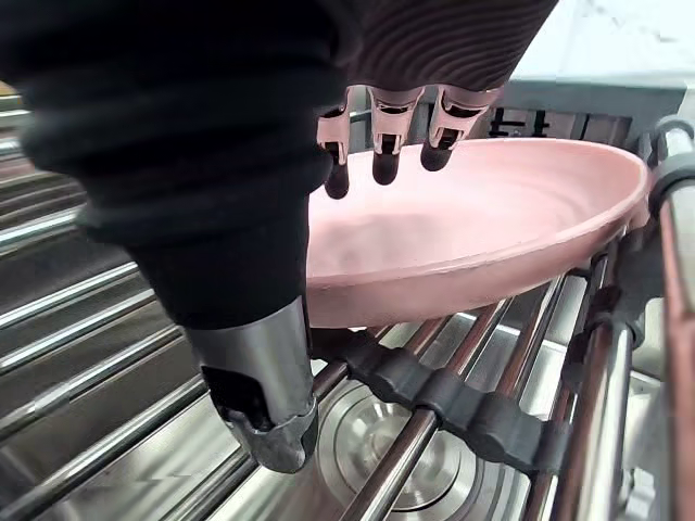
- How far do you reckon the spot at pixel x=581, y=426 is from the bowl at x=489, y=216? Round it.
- 0.16 metres
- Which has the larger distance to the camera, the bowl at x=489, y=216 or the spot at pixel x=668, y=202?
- The bowl at x=489, y=216
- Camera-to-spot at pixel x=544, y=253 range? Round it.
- 0.09 metres
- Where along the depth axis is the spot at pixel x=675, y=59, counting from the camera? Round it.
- 0.28 metres
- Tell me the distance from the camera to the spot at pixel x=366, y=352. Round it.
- 0.13 metres
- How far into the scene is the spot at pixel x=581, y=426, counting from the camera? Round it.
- 0.07 metres
